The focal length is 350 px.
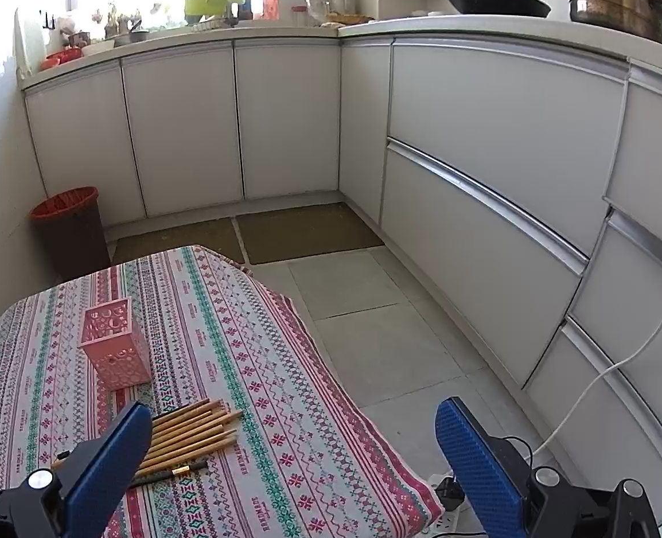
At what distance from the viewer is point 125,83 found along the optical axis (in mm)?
950

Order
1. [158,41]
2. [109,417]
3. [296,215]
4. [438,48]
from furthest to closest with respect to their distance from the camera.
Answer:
[296,215]
[158,41]
[438,48]
[109,417]

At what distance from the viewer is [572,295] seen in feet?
1.649

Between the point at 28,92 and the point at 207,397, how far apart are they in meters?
1.275

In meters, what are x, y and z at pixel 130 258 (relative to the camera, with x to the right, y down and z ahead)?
(-0.730, -0.052, 1.151)

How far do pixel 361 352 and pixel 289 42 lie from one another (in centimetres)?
107.6

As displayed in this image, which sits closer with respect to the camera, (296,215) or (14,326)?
(14,326)

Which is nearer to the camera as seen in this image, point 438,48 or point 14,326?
point 14,326

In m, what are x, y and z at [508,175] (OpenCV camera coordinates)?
(0.346, -0.188, 0.611)

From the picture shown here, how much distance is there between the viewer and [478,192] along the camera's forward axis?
709 mm

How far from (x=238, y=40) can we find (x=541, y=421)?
1.411m

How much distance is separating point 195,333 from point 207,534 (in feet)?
1.009

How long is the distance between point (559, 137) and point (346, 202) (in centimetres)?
110.1

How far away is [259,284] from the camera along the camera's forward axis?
2.045 feet

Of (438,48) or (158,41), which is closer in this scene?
(438,48)

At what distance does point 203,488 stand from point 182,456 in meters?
0.046

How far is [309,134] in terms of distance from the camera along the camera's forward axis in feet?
4.314

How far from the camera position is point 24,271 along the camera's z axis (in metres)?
0.806

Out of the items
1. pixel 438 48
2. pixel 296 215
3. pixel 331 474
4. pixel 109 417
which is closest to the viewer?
pixel 331 474

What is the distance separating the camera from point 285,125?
1262 millimetres

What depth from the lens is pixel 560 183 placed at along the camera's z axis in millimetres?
494

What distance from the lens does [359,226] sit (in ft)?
4.506

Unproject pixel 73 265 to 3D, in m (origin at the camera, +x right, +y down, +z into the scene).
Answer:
(-0.863, -0.035, 0.965)
